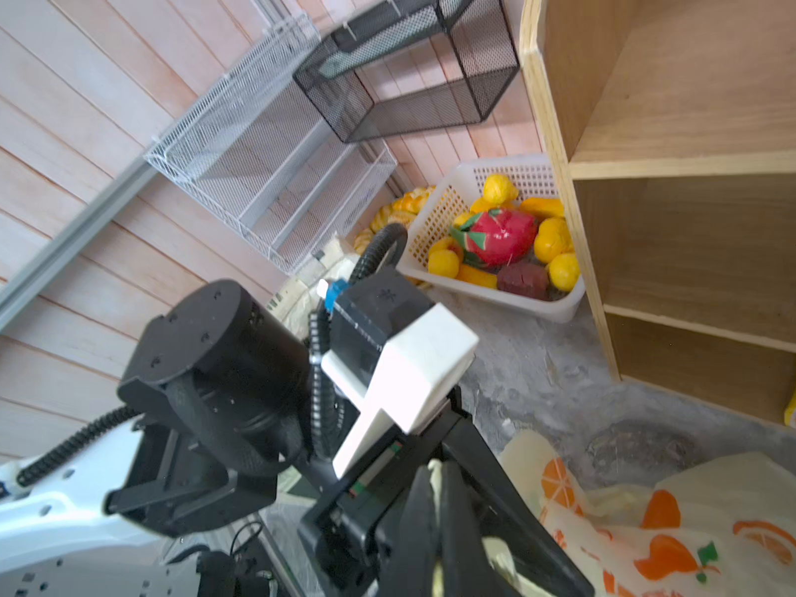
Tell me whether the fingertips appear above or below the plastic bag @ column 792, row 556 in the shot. above
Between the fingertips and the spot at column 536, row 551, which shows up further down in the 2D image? the spot at column 536, row 551
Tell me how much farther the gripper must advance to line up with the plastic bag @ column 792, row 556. 6.0 centimetres
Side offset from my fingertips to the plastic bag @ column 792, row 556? 24.1 centimetres right
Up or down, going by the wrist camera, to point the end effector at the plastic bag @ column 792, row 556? down
